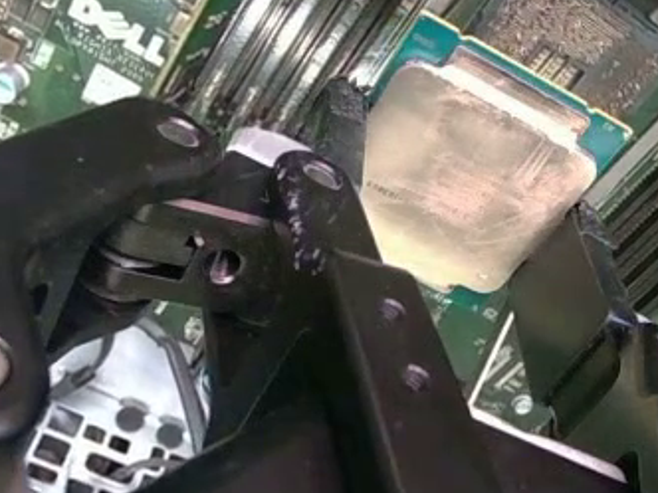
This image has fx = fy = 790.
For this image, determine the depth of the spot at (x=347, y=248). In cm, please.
9.9 centimeters

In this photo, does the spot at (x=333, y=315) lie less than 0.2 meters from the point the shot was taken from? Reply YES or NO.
YES

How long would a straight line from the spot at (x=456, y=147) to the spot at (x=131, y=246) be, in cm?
6.3 centimeters

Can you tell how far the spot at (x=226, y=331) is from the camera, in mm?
109 millimeters

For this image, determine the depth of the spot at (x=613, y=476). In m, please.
0.090 meters

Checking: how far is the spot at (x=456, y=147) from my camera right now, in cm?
13.9 centimeters

